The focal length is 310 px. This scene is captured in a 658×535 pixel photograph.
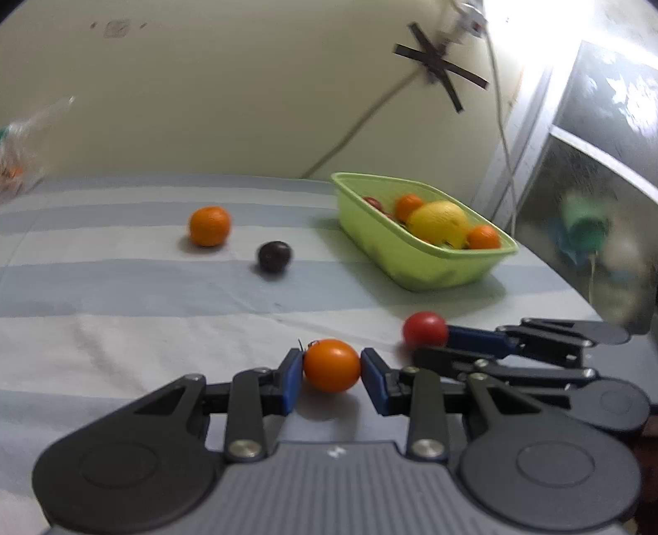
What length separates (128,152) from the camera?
1.159 ft

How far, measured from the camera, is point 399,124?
49.6 centimetres

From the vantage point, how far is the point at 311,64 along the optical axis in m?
0.385

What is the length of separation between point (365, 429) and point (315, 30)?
47.5 cm

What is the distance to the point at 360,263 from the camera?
0.942 feet

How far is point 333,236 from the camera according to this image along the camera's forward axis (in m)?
0.319

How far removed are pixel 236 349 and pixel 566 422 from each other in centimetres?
16.6

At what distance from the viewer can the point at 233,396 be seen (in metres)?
0.082

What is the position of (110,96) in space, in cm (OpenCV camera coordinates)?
(-29.5, -23.6, 29.4)

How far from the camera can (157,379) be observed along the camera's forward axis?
14.1 centimetres

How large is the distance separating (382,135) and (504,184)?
34.3cm

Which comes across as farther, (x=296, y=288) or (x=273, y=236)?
(x=273, y=236)

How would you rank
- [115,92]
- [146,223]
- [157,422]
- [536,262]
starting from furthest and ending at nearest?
[536,262]
[115,92]
[146,223]
[157,422]

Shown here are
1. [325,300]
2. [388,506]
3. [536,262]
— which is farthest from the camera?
[536,262]

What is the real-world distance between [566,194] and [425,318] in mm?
580

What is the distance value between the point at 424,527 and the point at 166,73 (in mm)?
474

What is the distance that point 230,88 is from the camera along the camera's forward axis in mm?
365

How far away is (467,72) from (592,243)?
42.3cm

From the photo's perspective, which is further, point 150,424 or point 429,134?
point 429,134

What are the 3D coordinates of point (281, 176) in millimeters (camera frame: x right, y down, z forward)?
(-76, -147, 481)

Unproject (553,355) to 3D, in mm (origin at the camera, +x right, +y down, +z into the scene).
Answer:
(140, 53, 150)

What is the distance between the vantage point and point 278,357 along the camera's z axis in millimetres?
177

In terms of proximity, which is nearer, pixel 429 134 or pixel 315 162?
pixel 315 162
